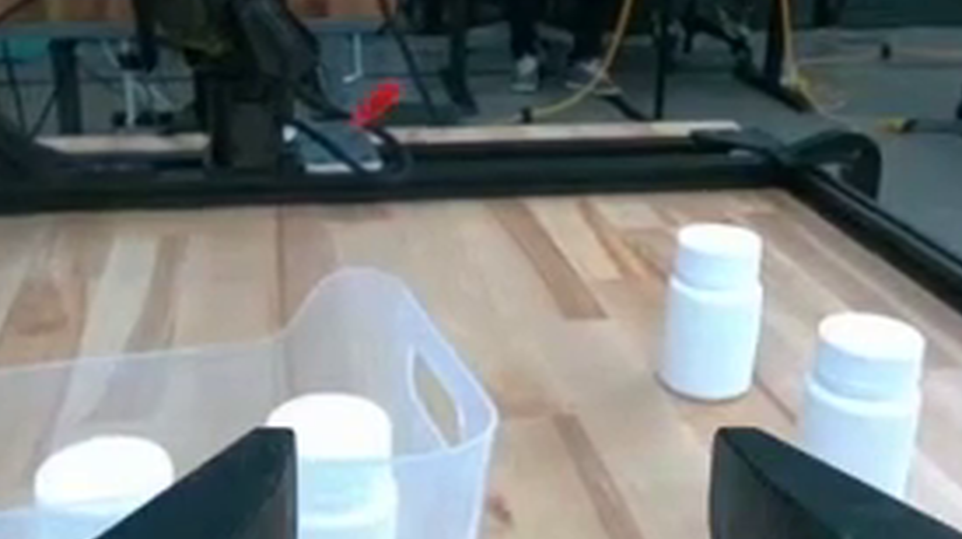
Prompt: Which way would a fan aimed from the bottle at column 711, row 341 at the round cap at column 865, row 341 push the air, left or right as seen by the camera?
Response: Right

Prompt: Assuming grippers parked at each side edge of the image and the closer one picks things up, will the right gripper pick up the round cap at column 865, row 341?
Response: Yes

Prompt: Would the horizontal pixel coordinate of the centre be smaller than that of the bottle at column 711, row 341?
Response: Yes

